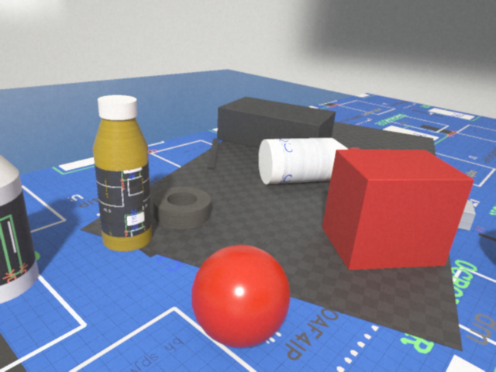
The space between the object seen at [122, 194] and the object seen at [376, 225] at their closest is 0.18 m.
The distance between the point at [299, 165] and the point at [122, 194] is 0.23 m.
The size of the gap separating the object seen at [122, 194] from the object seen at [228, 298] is 0.10 m.
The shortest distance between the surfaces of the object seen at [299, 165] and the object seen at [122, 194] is 0.17 m.
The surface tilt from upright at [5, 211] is 0°.
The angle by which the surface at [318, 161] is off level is 72°.
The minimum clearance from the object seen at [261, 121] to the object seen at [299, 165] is 0.04 m.
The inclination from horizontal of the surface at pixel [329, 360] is 0°.
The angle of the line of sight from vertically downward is 65°.
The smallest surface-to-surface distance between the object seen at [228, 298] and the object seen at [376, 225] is 0.09 m.
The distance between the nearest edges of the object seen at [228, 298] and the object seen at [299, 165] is 0.20 m.
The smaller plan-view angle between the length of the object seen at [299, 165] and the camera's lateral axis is 15°.
